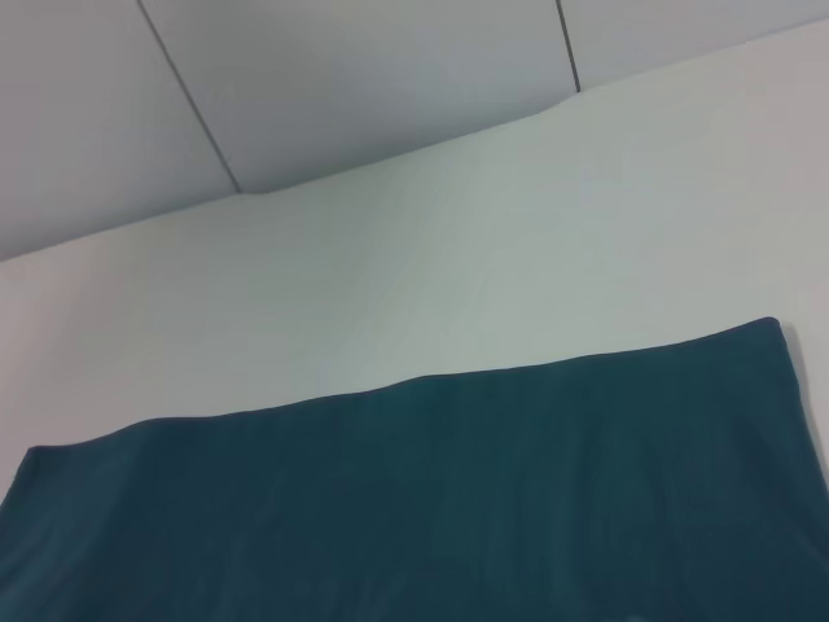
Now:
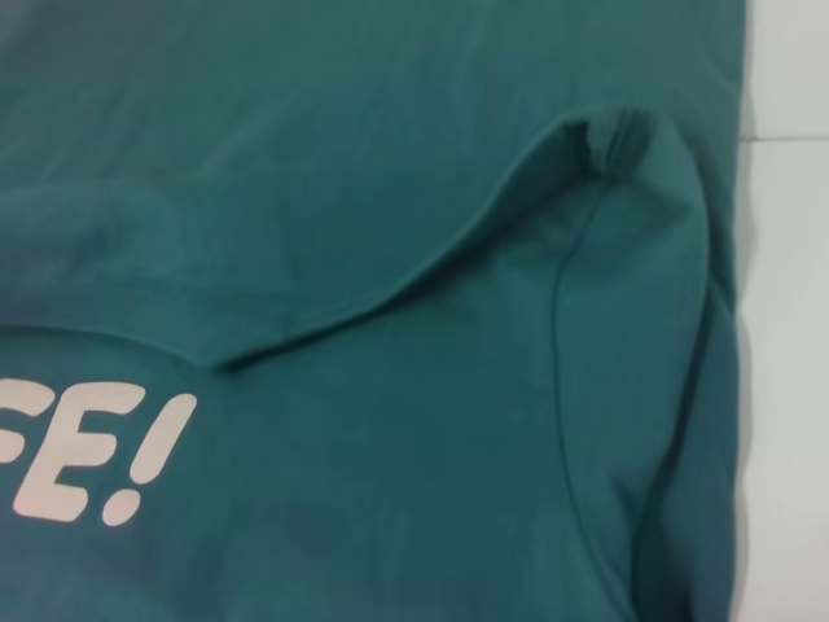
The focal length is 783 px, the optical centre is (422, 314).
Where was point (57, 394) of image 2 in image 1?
out of view
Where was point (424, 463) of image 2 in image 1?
out of view
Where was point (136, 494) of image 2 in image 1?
out of view
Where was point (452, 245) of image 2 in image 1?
out of view
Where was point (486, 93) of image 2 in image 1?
[583, 580]
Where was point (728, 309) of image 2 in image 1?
out of view
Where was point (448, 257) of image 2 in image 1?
out of view
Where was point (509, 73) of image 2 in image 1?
[600, 553]
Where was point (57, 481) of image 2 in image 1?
out of view
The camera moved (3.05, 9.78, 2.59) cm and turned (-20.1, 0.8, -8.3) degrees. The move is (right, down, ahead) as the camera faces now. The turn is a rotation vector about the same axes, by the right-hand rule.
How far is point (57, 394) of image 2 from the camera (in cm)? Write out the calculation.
Same point in image 1: out of view, so can't triangulate
Depth ≈ 30.7 cm
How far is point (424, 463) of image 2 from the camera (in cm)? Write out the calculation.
Same point in image 1: out of view, so can't triangulate
Depth ≈ 25.1 cm
